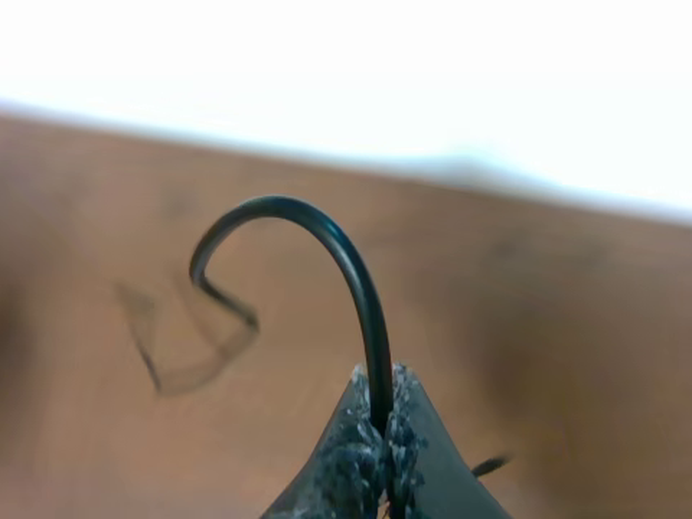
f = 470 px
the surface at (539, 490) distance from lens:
14 inches.
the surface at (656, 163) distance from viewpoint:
17 inches.
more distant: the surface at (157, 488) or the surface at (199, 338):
The surface at (199, 338).
